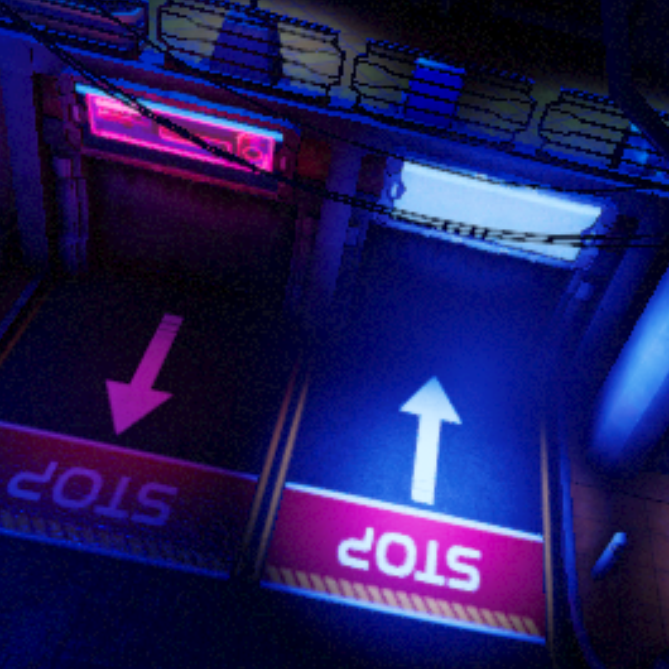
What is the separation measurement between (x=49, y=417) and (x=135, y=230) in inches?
161

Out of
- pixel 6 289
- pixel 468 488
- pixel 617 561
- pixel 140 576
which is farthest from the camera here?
pixel 6 289

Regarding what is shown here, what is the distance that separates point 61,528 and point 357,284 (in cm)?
682

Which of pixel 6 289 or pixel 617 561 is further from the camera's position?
pixel 6 289

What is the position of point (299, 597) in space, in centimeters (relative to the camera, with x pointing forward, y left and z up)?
(1207, 44, -381)

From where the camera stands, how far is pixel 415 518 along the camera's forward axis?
43.6ft

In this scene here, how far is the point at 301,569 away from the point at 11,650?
12.9ft

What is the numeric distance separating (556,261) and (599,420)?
3.03m

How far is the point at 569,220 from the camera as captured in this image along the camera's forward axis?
42.0ft

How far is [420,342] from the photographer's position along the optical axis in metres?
16.3

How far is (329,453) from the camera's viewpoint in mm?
13992

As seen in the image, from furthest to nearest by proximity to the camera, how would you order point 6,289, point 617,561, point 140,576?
1. point 6,289
2. point 617,561
3. point 140,576

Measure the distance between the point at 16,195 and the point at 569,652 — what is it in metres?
11.9

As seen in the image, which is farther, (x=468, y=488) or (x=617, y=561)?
(x=468, y=488)

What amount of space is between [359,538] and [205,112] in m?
7.05

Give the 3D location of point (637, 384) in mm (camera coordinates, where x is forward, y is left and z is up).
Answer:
(12952, -5049, -825)

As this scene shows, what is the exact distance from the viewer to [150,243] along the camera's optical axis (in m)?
16.1

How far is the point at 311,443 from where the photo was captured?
46.2 feet

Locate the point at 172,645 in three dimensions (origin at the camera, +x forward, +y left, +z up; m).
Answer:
(11.36, 2.10, -4.17)

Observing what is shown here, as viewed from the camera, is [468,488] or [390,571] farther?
[468,488]

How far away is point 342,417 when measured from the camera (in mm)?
14582

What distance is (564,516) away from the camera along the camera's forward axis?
1348 cm

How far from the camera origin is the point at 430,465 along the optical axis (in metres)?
14.1
